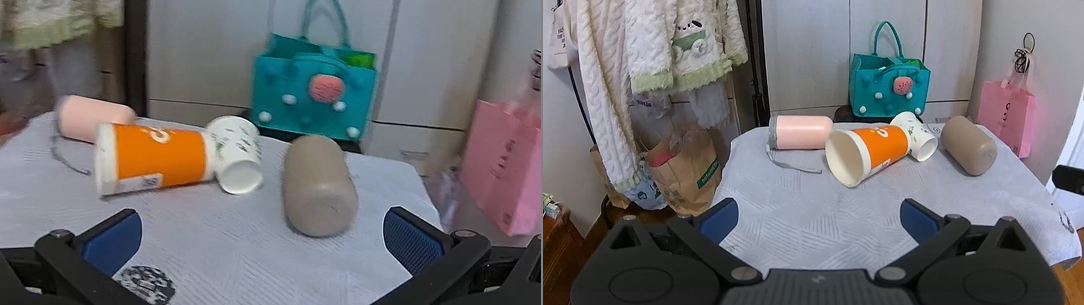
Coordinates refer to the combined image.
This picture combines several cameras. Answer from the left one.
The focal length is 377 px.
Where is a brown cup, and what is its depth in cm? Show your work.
Position in the image: (316, 188)
Edges: (282, 187), (354, 184)
Span in pixels = √((354 − 282)² + (187 − 184)²) = 72 px
Actual span ≈ 7.8 cm
Distance = focal length × actual span ÷ span in pixels = 377 × 7.8 ÷ 72 = 40.8 cm
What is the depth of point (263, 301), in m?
0.309
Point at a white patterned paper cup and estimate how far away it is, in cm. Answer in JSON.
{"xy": [238, 155], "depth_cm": 43.6}
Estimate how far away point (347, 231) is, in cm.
41.2
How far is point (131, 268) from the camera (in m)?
0.319
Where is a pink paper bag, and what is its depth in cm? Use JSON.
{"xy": [508, 167], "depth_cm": 79.0}
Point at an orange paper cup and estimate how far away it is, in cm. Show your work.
Position in the image: (153, 157)
Edges: (153, 127), (153, 188)
Span in pixels = 188 − 127 = 61 px
Actual span ≈ 7.0 cm
Distance = focal length × actual span ÷ span in pixels = 377 × 7.0 ÷ 61 = 43.3 cm
